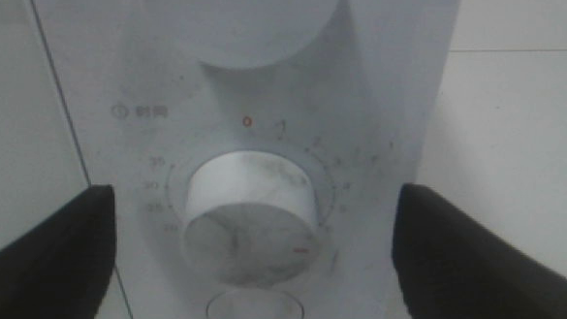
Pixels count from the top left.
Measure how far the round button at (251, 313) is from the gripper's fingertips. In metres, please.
I estimate 0.076 metres.

